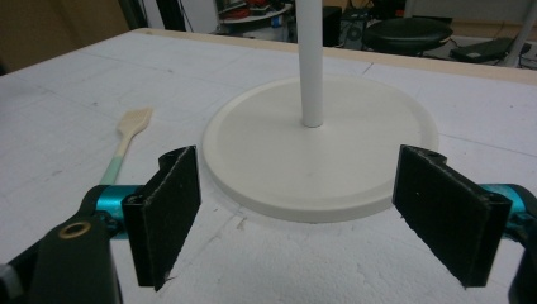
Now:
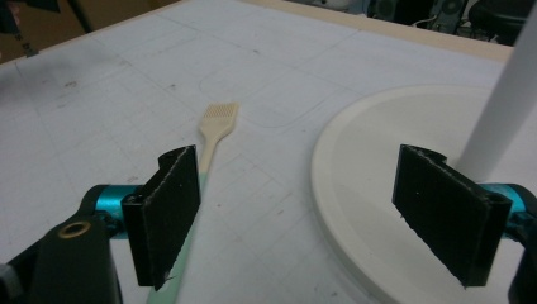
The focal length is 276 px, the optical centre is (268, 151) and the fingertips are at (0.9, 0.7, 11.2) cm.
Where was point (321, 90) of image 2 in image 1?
[220, 91]
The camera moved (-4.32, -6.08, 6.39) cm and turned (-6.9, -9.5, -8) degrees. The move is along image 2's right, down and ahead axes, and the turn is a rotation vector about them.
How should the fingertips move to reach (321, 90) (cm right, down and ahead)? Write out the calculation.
Same point in image 1: (220, 91)
Lens distortion: small
With the camera's turn undone = (220, 91) rotated by (6.9, 9.5, 8) degrees = (277, 53)
Shift in x = 277 - 321 = -44 px
Pixels from centre = 277 - 268 = 9 px
Depth = (focal length · move right - pixels from centre · move ahead) / shift = (276 · (-4.32) - 9 · 6.39) / (-44) = (-1192.32 - 57.51) / (-44) = -1249.83 / (-44) = 28.4 cm
Right of the camera = (x - centre x) · depth / focal length = (321 - 268) · 28.4 / 276 = 5.5 cm
Down from the camera = (y - centre y) · depth / focal length = (90 - 151) · 28.4 / 276 = -6.3 cm
From the fingertips = (right, down, depth) - fingertips = (5.5, -6.3, 28.4) - (0.9, 0.7, 11.2) = (4.6, -7.0, 17.2) cm
Is that point where the fingertips would close? no
